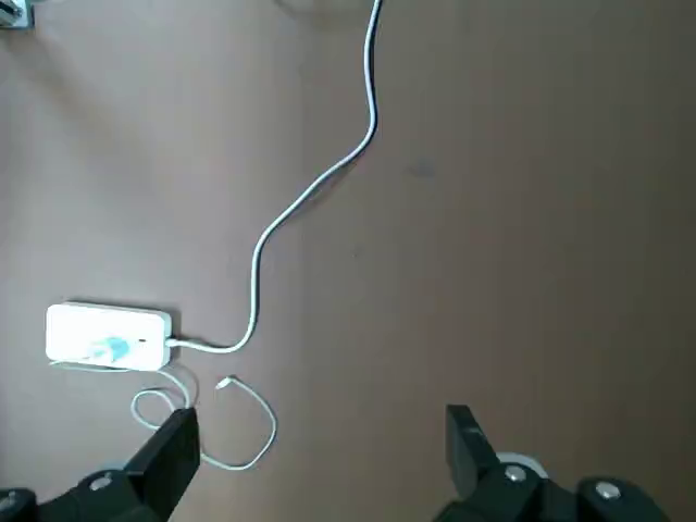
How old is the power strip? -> Can't tell from the photo.
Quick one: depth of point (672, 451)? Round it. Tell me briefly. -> 63 centimetres, roughly.
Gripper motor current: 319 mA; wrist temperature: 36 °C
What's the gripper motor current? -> 319 mA
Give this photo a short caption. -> White power strip and cables on a plain surface
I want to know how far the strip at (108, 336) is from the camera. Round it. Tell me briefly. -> Roughly 63 centimetres from the viewpoint.
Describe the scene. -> A white power strip lies on a plain brownish surface, with its cord running up and out of the top of the view. Something pale blue sits on the strip, and a thin white cable is loosely coiled beside it. Two black gripper fingers reach in from the bottom edge.
